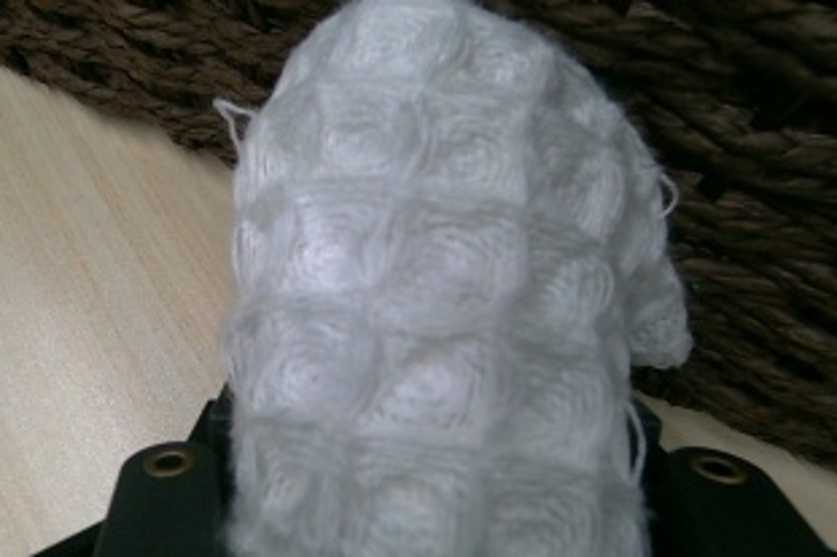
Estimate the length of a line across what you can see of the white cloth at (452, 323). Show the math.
Physical size ~ 6.3 cm
Endpoints: (230, 329), (685, 318)
Size in pixels = sqrt((685 - 230)**2 + (329 - 318)**2) = 455 px
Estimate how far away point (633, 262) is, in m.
0.074
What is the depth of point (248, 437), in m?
0.068
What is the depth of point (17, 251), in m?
0.137
